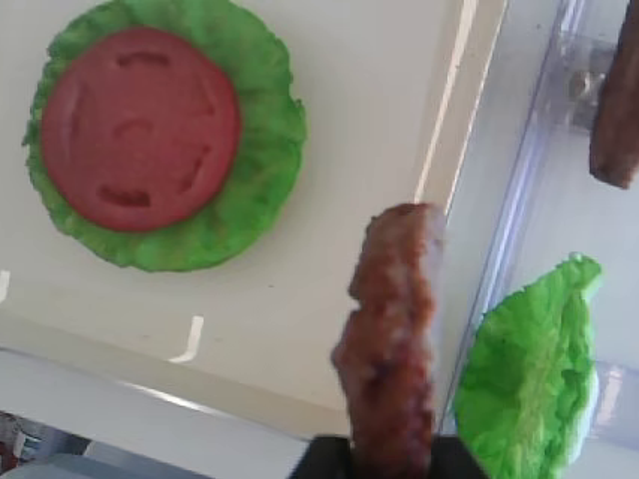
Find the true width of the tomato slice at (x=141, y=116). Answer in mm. I'd put it at 82 millimeters.
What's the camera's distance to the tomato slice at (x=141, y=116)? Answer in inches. 11.9 inches, roughly.
